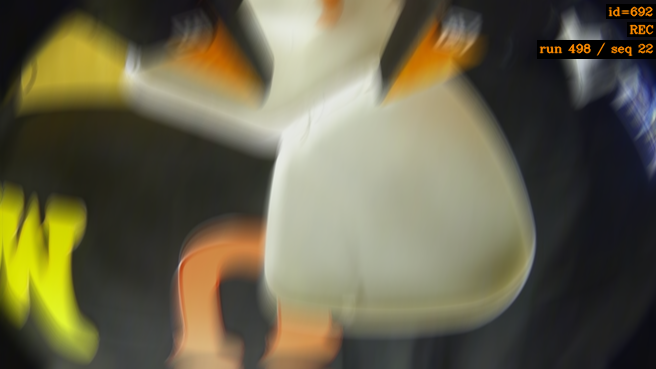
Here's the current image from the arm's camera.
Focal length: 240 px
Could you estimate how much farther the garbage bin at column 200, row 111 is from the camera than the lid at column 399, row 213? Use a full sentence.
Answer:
Compared with the lid at column 399, row 213, the garbage bin at column 200, row 111 is farther from the lens by 50 millimetres.
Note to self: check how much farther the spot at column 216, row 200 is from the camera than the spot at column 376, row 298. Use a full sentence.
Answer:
The spot at column 216, row 200 sits deeper in the scene than the spot at column 376, row 298, by 239 millimetres.
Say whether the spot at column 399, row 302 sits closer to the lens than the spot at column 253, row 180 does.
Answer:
Yes
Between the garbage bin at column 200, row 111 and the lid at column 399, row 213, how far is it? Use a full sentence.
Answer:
The estimated distance from the garbage bin at column 200, row 111 to the lid at column 399, row 213 is 191 millimetres.
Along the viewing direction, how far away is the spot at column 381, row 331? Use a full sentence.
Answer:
Seen from the camera, the spot at column 381, row 331 lies at a depth of 395 millimetres.
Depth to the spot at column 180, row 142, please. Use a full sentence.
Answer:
By my estimate, the spot at column 180, row 142 is 367 millimetres from the camera.
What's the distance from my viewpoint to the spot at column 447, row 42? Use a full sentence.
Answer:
The image puts the spot at column 447, row 42 at a depth of 74 millimetres.
